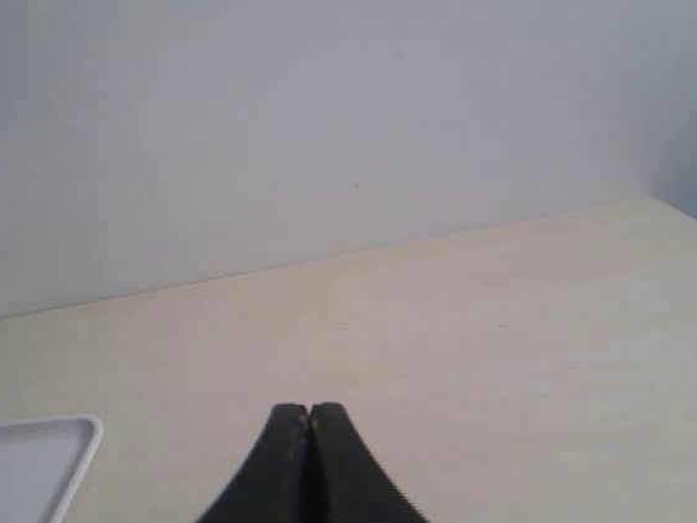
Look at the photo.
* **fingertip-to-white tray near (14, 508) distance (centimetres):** 39.3
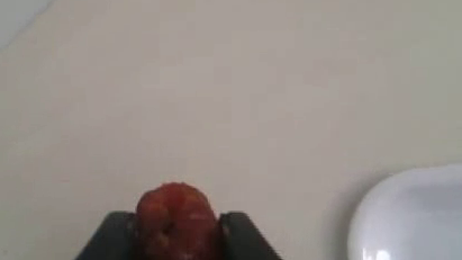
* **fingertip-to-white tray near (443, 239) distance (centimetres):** 12.3
